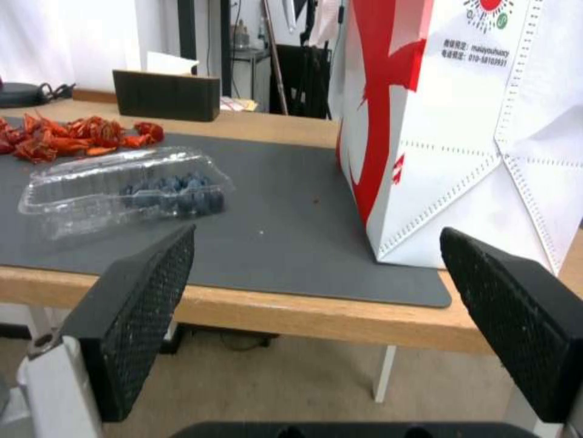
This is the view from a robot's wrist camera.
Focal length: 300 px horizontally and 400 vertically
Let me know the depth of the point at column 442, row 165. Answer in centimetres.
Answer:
Roughly 27.6 centimetres
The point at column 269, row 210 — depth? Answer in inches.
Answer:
Roughly 15.2 inches
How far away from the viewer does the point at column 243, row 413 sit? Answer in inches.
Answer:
Roughly 41.5 inches
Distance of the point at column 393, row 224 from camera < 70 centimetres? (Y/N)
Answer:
Y
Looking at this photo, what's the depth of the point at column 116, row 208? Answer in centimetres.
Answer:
Roughly 32.7 centimetres
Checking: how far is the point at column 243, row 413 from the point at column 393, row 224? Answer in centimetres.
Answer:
Roughly 95.3 centimetres
